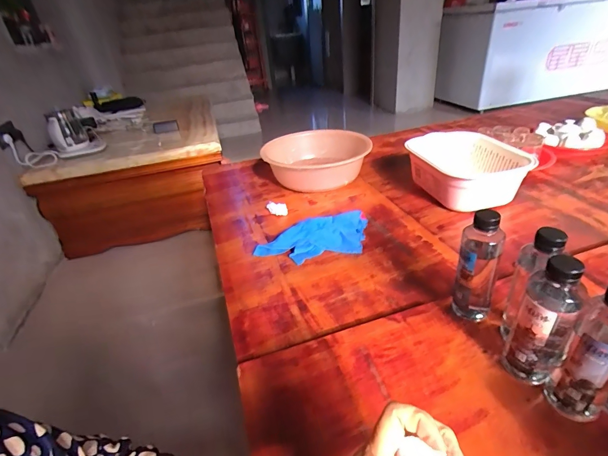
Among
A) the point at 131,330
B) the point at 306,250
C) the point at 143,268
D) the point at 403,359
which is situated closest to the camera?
the point at 403,359

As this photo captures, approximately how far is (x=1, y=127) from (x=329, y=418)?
1.907m

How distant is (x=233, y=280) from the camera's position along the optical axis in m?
0.711

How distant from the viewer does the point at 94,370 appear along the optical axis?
3.644 feet

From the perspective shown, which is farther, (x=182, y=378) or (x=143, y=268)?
(x=143, y=268)

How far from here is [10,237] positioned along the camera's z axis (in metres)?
1.525

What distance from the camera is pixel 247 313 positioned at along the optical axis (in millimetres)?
601

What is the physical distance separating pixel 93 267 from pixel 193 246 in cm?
50.3

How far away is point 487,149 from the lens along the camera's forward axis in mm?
924

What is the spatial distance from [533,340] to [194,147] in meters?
1.589

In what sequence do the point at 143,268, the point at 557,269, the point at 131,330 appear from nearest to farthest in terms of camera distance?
the point at 557,269 → the point at 131,330 → the point at 143,268

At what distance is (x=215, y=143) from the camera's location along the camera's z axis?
1.671 metres

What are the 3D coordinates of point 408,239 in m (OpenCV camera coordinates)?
(0.232, 0.026, 0.756)

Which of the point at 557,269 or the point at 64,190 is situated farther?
the point at 64,190

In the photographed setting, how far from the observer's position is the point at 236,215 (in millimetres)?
927

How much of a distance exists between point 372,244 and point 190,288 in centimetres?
132.1

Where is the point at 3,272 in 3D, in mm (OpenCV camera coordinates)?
(-1283, 189, 1457)

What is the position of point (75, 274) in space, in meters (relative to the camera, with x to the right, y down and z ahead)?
(-1.140, 0.234, 1.702)

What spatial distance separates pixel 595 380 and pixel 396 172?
89.1 cm

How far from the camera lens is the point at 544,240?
41.2cm

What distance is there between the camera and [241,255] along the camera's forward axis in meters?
0.776

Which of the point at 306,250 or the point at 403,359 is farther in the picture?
the point at 306,250

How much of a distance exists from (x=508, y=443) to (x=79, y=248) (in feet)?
6.923
